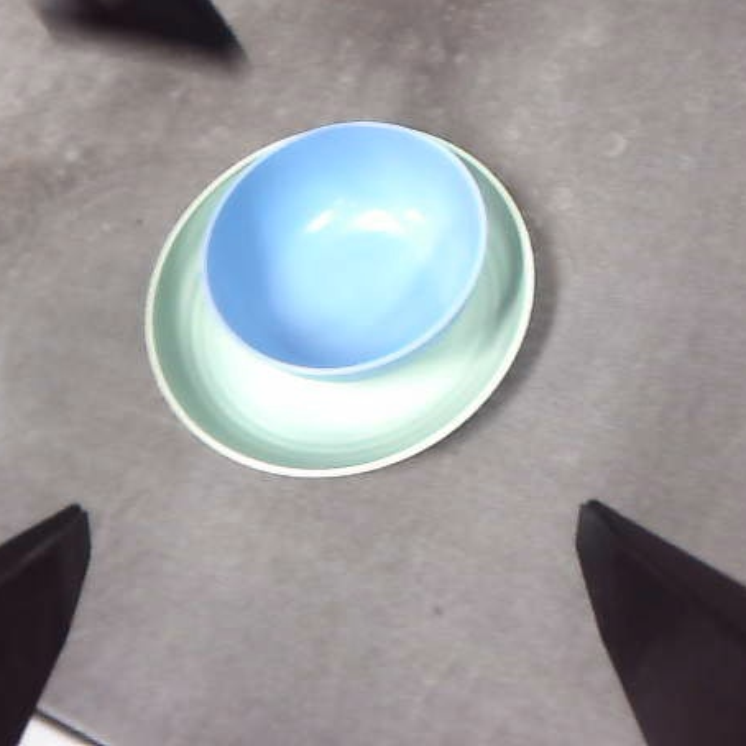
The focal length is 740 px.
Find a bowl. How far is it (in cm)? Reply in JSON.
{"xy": [344, 248], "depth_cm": 41.0}
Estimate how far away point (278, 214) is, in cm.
40.2
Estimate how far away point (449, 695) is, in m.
0.312
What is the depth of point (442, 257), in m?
0.383
